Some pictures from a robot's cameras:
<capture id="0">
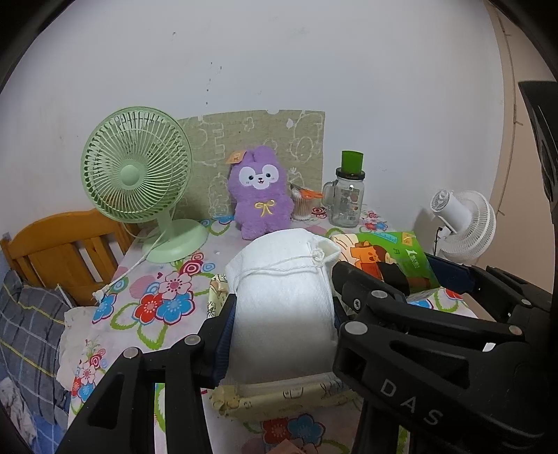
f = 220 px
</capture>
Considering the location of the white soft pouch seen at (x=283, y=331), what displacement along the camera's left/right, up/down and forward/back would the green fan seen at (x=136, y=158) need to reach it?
230 mm to the right, 175 mm down and 171 mm back
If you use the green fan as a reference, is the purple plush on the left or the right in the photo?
right
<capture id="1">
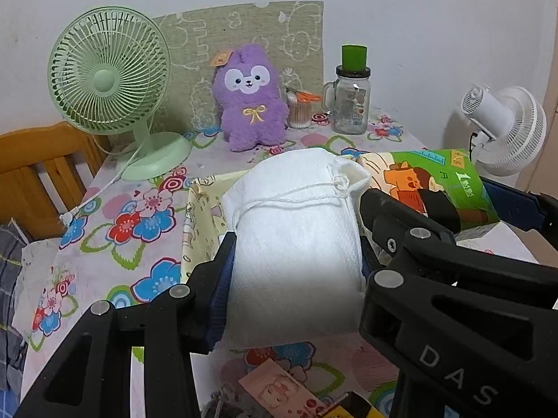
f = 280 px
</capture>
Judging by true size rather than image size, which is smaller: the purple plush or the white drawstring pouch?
the white drawstring pouch
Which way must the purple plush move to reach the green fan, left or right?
left
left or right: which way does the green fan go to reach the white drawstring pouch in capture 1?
right
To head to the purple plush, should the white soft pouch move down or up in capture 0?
up
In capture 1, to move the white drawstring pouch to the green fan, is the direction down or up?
up
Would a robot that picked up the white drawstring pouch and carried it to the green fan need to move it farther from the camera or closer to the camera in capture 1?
farther
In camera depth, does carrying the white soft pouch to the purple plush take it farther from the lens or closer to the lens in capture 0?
farther
